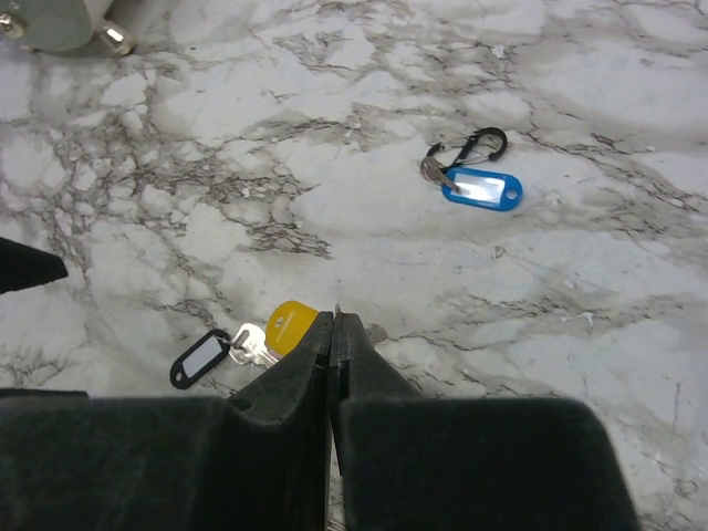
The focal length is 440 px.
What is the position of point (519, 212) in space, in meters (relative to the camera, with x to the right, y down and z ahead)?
(0.096, -0.032, 0.255)

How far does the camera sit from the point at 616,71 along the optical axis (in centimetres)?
26.9

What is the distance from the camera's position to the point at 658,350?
209 millimetres

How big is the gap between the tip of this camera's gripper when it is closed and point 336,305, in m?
0.119

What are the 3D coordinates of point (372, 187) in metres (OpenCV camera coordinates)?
(0.011, -0.054, 0.292)

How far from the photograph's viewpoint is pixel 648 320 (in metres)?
0.215

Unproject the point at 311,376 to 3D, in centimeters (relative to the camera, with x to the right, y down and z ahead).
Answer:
(-0.9, 2.2, 8.9)

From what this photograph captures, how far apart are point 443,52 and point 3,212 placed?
0.418 meters

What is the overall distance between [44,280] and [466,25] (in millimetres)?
314

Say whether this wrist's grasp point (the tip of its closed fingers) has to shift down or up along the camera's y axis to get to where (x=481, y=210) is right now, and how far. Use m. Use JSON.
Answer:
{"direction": "up", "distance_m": 0.053}

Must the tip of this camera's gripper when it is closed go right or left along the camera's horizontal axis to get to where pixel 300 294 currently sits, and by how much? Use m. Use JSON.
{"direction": "left", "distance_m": 0.029}

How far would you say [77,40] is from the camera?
1.370 feet

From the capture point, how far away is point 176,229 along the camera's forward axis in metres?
0.331

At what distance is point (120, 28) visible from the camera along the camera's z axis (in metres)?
0.421

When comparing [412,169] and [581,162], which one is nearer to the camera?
[581,162]

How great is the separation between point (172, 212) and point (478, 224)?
0.231m

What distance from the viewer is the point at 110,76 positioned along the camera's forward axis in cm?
43.1

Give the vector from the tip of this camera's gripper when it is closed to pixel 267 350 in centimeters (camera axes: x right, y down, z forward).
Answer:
(-4.9, 3.3, 12.2)

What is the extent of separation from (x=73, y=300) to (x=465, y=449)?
38.2 centimetres

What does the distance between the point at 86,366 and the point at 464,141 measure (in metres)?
0.307

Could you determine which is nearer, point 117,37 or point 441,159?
point 441,159

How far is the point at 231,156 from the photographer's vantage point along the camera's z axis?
1.117 feet

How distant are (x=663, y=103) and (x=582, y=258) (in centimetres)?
10.9

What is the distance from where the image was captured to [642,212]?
23.4 cm

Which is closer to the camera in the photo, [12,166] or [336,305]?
[336,305]

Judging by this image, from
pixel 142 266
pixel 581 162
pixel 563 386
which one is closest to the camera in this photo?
pixel 563 386

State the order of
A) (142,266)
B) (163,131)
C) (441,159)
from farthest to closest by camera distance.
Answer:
(163,131), (142,266), (441,159)
